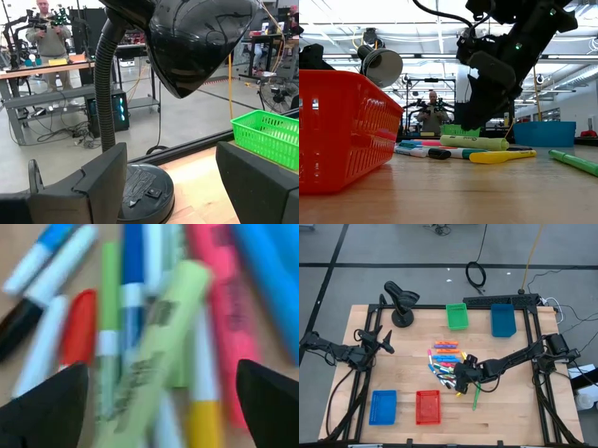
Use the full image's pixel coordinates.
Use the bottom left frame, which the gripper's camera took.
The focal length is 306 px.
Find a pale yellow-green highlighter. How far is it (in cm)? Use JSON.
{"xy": [143, 380], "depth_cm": 12.6}
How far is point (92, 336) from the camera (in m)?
0.146
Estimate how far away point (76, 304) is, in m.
0.148
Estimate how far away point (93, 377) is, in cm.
14.4
